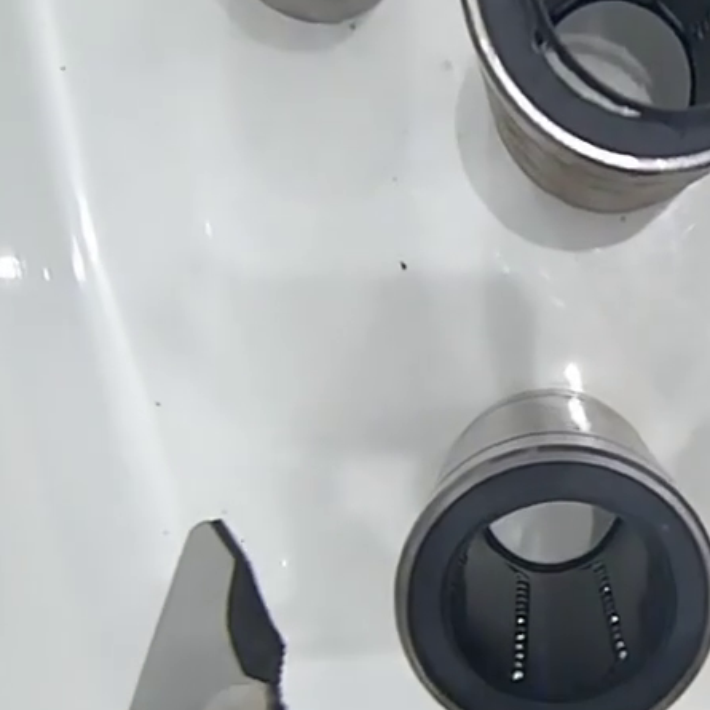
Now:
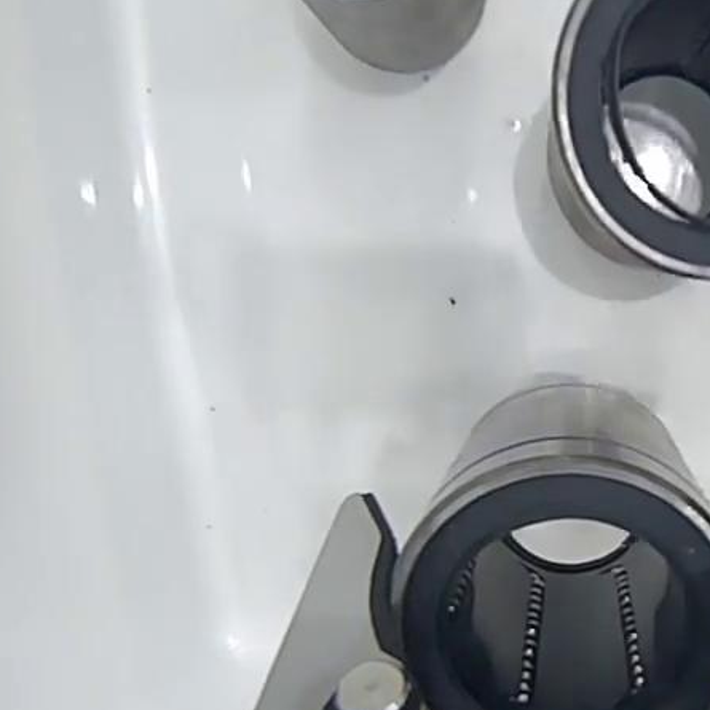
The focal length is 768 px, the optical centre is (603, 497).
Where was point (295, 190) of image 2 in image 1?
[226, 161]
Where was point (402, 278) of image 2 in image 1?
[347, 246]
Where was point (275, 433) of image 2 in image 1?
[226, 425]
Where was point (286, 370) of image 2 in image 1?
[232, 357]
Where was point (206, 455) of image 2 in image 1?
[155, 455]
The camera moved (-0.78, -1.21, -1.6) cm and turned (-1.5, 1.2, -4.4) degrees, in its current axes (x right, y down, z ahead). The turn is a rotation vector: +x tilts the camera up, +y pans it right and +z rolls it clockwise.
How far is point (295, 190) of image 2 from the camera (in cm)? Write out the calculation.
Match in image 1: (226, 161)
Lens distortion: small
With the camera's turn undone = (226, 161) rotated by (1.5, -1.2, 4.4) degrees = (229, 104)
Disparity in y = 104 − 190 = -86 px
Pixels from centre = 104 − 497 = -393 px
Depth = (focal length × move down − pixels from centre × move ahead) ÷ disparity = (768 × (-1.21) − (-393) × (-1.6)) ÷ (-86) = (-929.28 − 628.8) ÷ (-86) = -1558.08 ÷ (-86) = 18.1 cm
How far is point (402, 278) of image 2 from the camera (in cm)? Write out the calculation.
Match in image 1: (347, 246)
Lens distortion: small
With the camera's turn undone = (347, 246) rotated by (1.5, -1.2, 4.4) degrees = (348, 202)
Disparity in y = 202 − 278 = -76 px
Pixels from centre = 202 − 497 = -295 px
Depth = (focal length × move down − pixels from centre × move ahead) ÷ disparity = (768 × (-1.21) − (-295) × (-1.6)) ÷ (-76) = (-929.28 − 472) ÷ (-76) = -1401.28 ÷ (-76) = 18.4 cm
